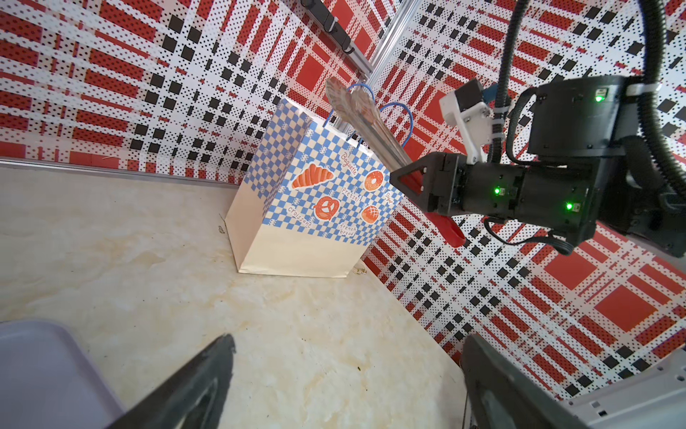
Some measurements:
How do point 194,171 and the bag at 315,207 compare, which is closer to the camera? the bag at 315,207
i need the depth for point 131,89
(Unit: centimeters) 43.4 cm
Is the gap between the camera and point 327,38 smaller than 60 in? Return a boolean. true
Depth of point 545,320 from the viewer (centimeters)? 57.8 cm
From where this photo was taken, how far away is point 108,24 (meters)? 0.368 m
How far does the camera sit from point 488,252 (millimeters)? 636 mm
